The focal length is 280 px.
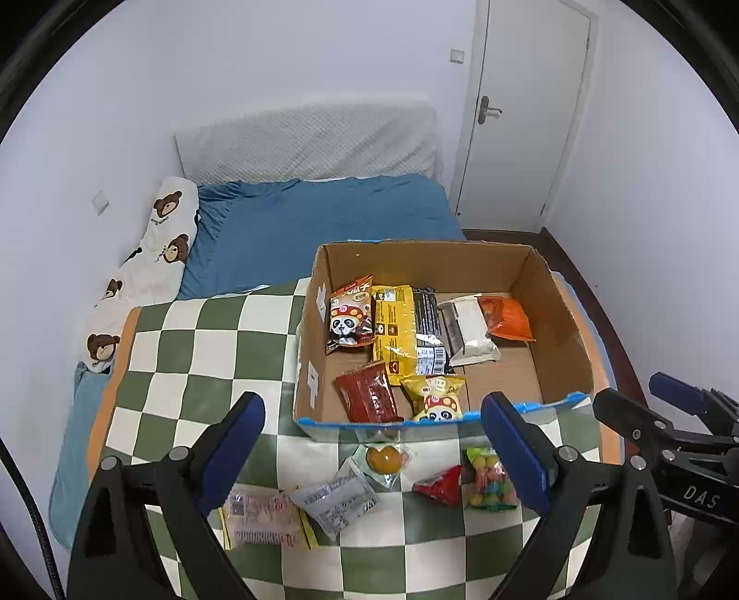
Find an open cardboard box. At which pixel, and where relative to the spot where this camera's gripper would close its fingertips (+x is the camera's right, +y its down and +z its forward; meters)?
[566,342], offset (0.264, -0.001, 0.180)

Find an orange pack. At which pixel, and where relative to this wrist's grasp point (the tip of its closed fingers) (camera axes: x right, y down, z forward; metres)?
(508, 319), offset (0.206, -0.032, 0.250)

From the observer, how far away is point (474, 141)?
4.847 feet

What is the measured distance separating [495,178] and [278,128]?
147.7 cm

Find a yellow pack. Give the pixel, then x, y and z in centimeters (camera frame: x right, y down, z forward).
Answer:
[393,330], at (3.4, 1.9, 39.5)

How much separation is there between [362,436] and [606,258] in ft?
6.757

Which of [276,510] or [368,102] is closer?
[276,510]

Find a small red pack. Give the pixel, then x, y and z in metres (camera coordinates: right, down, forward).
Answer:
[441, 485], at (0.088, 0.202, 0.289)

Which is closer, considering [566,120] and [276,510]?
[276,510]

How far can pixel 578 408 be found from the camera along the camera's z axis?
333 mm

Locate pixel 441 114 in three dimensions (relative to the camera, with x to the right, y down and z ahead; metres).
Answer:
(0.430, -1.209, 1.327)

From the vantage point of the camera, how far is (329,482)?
12.14 inches

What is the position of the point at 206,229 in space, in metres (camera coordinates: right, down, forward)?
(-0.800, -0.435, 1.182)

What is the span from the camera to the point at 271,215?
4.088ft

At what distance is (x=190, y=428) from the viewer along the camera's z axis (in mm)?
325

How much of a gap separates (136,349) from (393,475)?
48.9cm

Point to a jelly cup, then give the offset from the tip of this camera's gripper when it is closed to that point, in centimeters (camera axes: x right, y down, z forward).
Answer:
(384,459), offset (1.8, 13.6, 17.7)

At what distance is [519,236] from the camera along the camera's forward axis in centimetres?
206.8

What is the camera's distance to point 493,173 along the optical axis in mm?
1675

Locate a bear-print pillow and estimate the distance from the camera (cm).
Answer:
(157,249), 97.8 cm

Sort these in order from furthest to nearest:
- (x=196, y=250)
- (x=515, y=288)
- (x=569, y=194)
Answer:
(x=569, y=194), (x=196, y=250), (x=515, y=288)

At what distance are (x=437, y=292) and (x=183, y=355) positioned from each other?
44.3cm

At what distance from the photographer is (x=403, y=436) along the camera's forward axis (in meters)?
0.307
